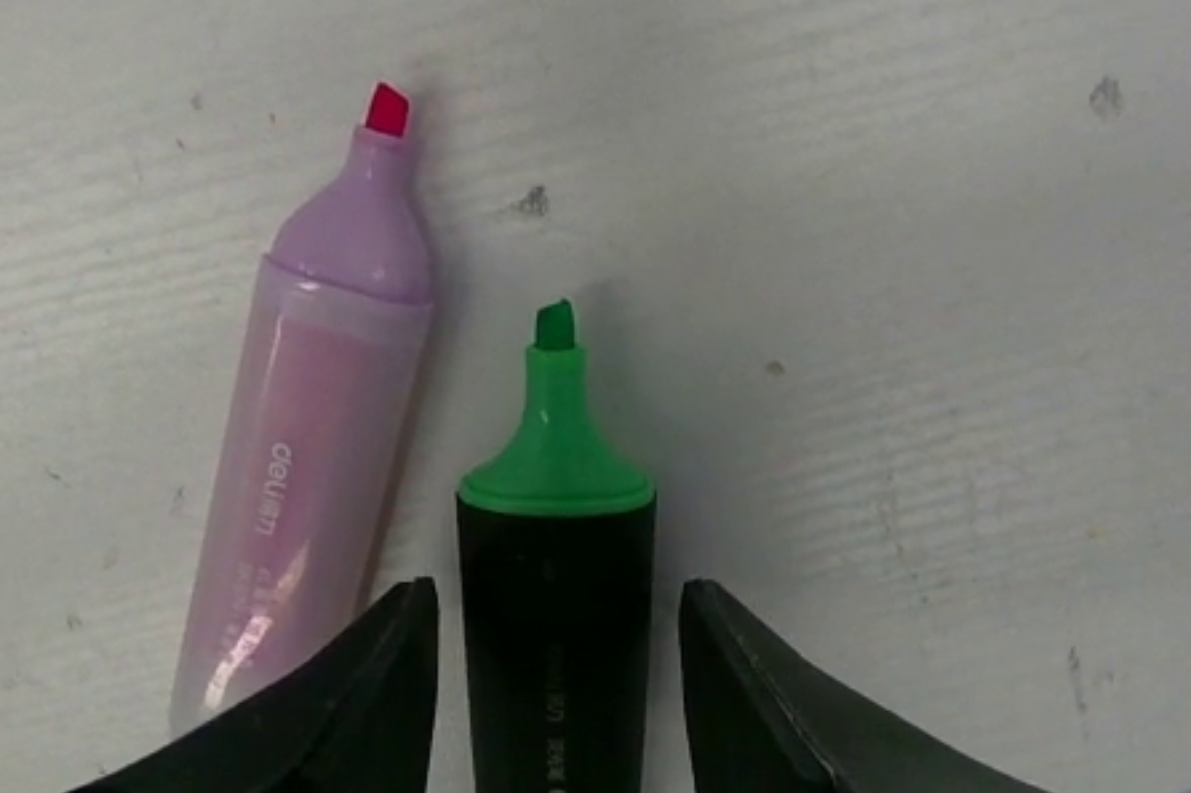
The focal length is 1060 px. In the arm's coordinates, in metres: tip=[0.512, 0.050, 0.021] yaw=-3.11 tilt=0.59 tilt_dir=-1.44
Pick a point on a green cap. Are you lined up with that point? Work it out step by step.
Green cap: at (559, 471)
Where the gripper would land: (556, 554)
Gap right in the picture ≈ 0.001 m
Gap up in the picture ≈ 0.014 m
Picture right, in the arm's axes = (cos(yaw), sin(yaw)) = (cos(-3.11), sin(-3.11)) = (-1.000, -0.032)
Picture up, in the arm's axes = (-sin(yaw), cos(yaw)) = (0.032, -1.000)
Move = gap right × picture right + gap up × picture up = 0.001 × (-1.000, -0.032) + 0.014 × (0.032, -1.000) = (-0.001, -0.014) m
Goal = tip + move = (0.512, 0.050) + (-0.001, -0.014) = (0.511, 0.036) m
Length of the move = √((-0.001)² + (-0.014)²) = 0.014 m
Lined up (within 0.02 m)? 0.014 < 0.02, so yes
